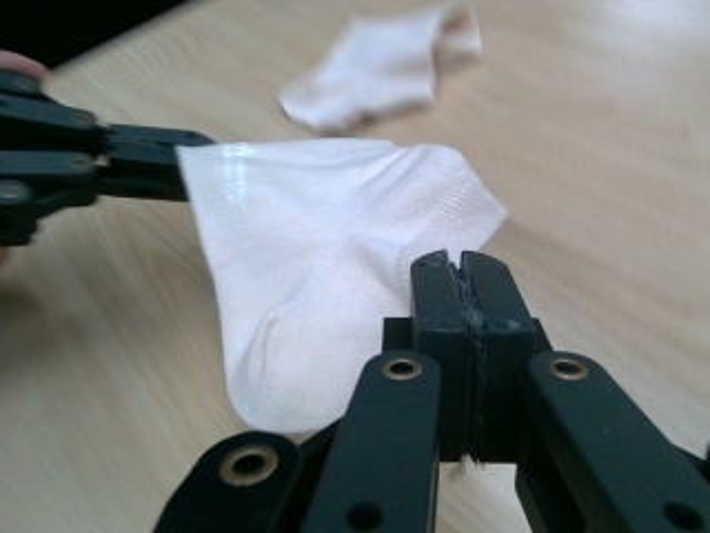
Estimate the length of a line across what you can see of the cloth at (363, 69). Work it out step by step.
Actual size ≈ 13.6 cm
Endpoints: (281, 96), (478, 33)
Apparent size = √((478 − 281)² + (96 − 33)²) = 207 px
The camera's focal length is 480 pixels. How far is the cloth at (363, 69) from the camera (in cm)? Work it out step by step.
Depth = focal length × actual size / apparent size = 480 × 13.6 / 207 = 31.5 cm
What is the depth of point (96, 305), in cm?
22.6
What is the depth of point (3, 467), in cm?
18.2
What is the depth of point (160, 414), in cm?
18.6
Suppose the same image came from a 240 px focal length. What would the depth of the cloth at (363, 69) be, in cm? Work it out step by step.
Depth = focal length × actual size / apparent size = 240 × 13.6 / 207 = 15.8 cm
